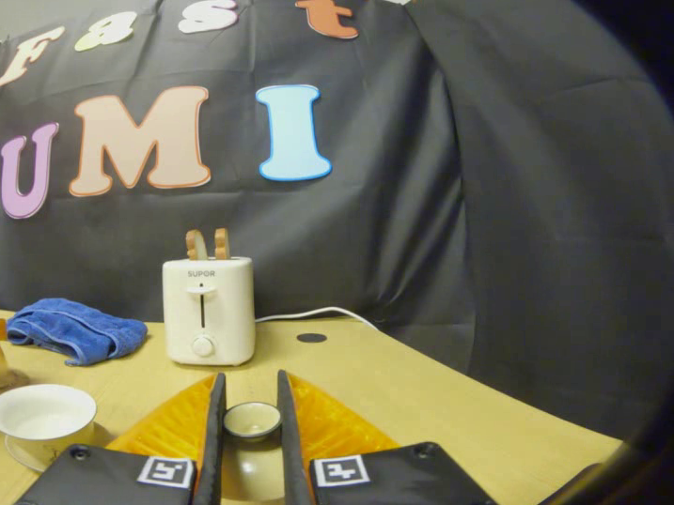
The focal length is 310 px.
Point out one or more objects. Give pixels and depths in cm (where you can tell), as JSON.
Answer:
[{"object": "lid", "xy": [252, 421], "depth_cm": 10.4}, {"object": "teacup", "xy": [41, 412]}]

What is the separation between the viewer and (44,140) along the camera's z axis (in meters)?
0.477

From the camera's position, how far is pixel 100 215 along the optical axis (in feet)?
1.851

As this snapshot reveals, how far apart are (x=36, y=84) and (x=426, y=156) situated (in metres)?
1.206

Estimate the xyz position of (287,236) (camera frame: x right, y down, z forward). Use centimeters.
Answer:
(-11.3, -4.3, 67.9)

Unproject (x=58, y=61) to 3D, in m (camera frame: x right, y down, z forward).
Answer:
(-0.823, -0.744, 0.458)

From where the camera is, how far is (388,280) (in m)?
0.697

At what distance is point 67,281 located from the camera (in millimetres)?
536

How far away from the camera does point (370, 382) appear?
358 mm

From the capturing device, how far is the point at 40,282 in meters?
0.503

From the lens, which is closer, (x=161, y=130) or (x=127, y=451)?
(x=127, y=451)

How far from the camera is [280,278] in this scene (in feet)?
2.215

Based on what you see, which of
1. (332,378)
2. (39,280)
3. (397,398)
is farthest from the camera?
(39,280)

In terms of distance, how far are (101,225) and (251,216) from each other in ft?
1.257

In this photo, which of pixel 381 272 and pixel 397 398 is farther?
pixel 381 272

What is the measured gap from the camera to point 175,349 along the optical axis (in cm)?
37.9

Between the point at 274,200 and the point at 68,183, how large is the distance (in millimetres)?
555

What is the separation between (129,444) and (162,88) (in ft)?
2.888
